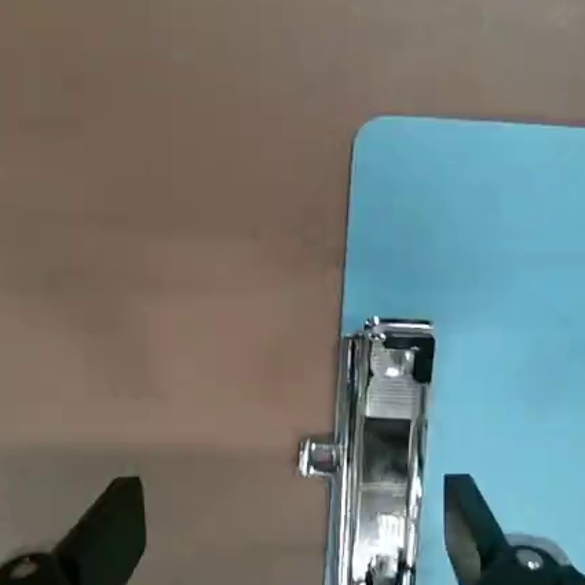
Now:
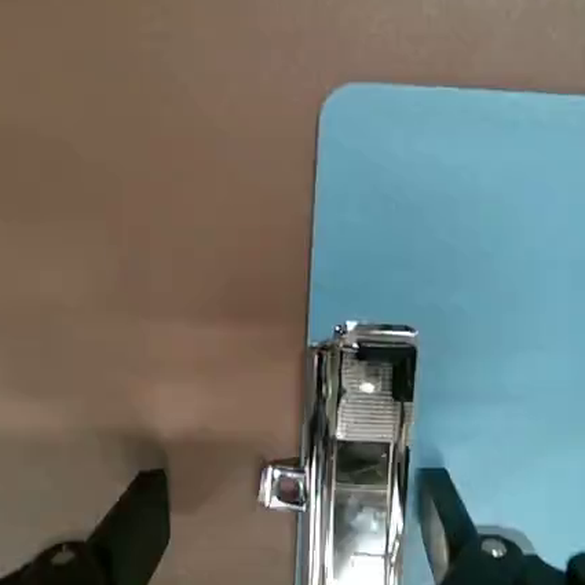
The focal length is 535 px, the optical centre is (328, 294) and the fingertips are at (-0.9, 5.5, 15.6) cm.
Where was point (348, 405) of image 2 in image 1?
[375, 387]
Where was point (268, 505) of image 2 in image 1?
[305, 473]
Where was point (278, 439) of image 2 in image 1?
[314, 417]
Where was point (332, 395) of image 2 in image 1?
[362, 378]
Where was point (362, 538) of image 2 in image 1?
[386, 503]
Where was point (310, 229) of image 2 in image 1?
[344, 239]
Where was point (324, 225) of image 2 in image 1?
[357, 236]
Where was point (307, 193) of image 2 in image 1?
[341, 209]
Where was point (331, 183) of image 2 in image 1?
[363, 200]
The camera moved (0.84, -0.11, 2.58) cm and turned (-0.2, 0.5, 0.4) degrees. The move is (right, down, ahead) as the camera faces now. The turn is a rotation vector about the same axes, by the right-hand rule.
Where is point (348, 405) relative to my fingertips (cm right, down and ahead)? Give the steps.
Match in image 1: (375, 387)
Lens distortion: small
Without the rotation = (375, 387) rotated by (0.2, -0.5, -0.4) degrees = (371, 385)
Shift in x = 371 − 348 = 23 px
Pixels from centre = 371 − 328 = 43 px
Depth = (focal length × move right − pixels from centre × move ahead) ÷ shift = (535 × 0.84 − 43 × 2.58) ÷ 23 = (449.4 − 110.94) ÷ 23 = 338.46 ÷ 23 = 14.7 cm
Right of the camera = (x − centre x) × depth ÷ focal length = (348 − 328) × 14.7 ÷ 535 = 0.5 cm
Down from the camera = (y − centre y) × depth ÷ focal length = (405 − 294) × 14.7 ÷ 535 = 3.0 cm
Offset = (right, down, depth) − fingertips = (0.5, 3.0, 14.7) − (-0.9, 5.5, 15.6) = (1.4, -2.5, -0.9) cm
Between the fingers? no
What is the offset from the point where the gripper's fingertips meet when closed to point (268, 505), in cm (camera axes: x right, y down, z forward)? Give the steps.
Match in image 1: (305, 473)
Lens distortion: small
Without the rotation = (305, 473) rotated by (0.2, -0.5, -0.4) degrees = (302, 471)
Shift in x = 302 − 268 = 34 px
Pixels from centre = 302 − 328 = -26 px
Depth = (focal length × move right − pixels from centre × move ahead) ÷ shift = (535 × 0.84 − (-26) × 2.58) ÷ 34 = (449.4 − (-67.08)) ÷ 34 = 516.48 ÷ 34 = 15.2 cm
Right of the camera = (x − centre x) × depth ÷ focal length = (268 − 328) × 15.2 ÷ 535 = -1.7 cm
Down from the camera = (y − centre y) × depth ÷ focal length = (505 − 294) × 15.2 ÷ 535 = 6.0 cm
Offset = (right, down, depth) − fingertips = (-1.7, 6.0, 15.2) − (-0.9, 5.5, 15.6) = (-0.8, 0.5, -0.4) cm
Between the fingers? yes
